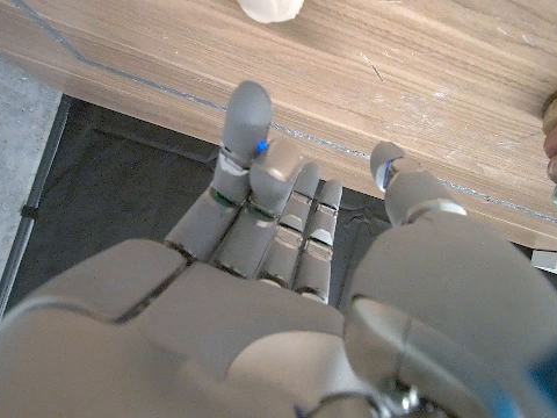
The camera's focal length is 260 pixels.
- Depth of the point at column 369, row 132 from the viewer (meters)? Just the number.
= 0.328
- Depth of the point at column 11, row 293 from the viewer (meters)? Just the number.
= 0.637
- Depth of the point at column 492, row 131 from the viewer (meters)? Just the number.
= 0.243
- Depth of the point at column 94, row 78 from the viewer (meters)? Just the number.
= 0.454
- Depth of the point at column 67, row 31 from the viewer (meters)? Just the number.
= 0.328
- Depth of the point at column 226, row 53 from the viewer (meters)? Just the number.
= 0.265
